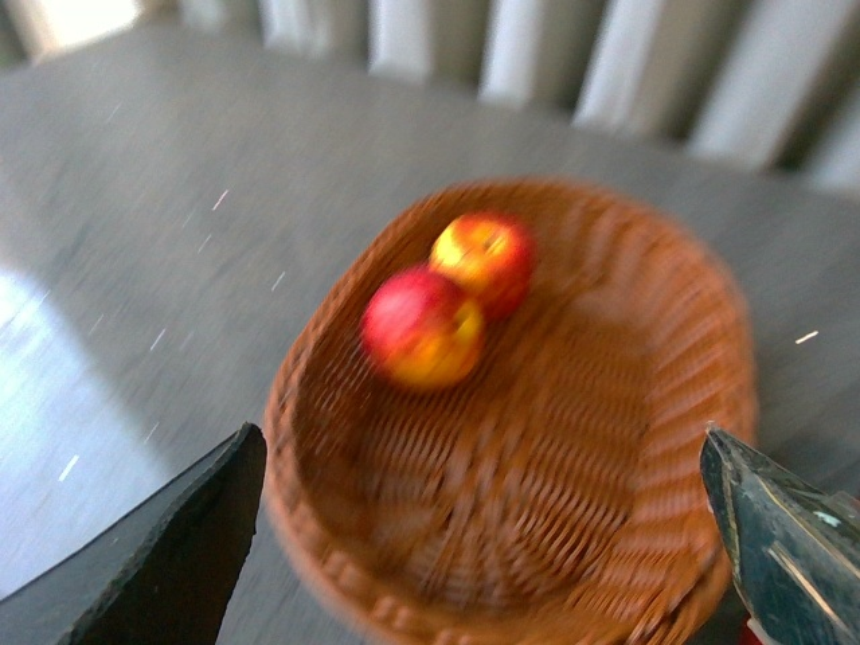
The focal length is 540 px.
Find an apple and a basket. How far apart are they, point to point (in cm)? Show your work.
Apple: at (422, 323), depth ≈ 28.5 cm
Basket: at (520, 504), depth ≈ 28.9 cm
Offset across the image ≈ 11.1 cm
Depth offset = 28.9 − 28.5 = 0.4 cm
Straight-line distance = √(offset across the image² + depth offset²) = √(11.1² + 0.4²) = 11.1 cm
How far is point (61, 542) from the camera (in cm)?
28.2
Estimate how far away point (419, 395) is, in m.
0.332
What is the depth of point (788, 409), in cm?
35.9
